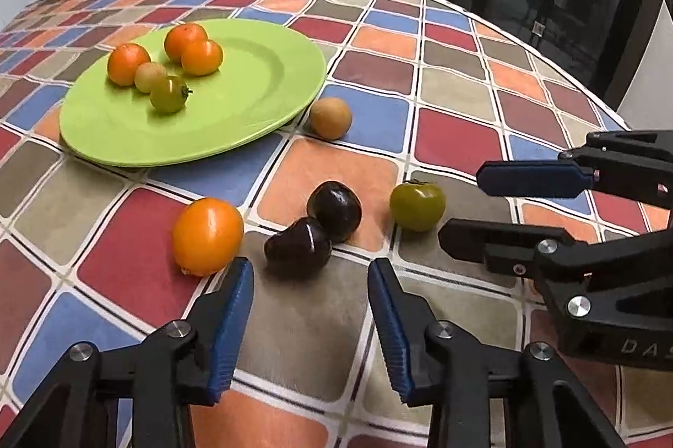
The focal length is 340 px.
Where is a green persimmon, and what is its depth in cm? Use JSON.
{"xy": [417, 197], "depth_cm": 15.4}
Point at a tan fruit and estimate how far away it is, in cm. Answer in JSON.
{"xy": [331, 119], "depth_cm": 20.1}
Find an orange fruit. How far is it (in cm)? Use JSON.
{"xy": [207, 229], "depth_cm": 13.5}
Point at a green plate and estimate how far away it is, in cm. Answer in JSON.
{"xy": [259, 93], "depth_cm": 24.1}
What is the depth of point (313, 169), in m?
0.195
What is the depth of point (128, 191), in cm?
17.8
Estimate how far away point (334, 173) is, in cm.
19.4
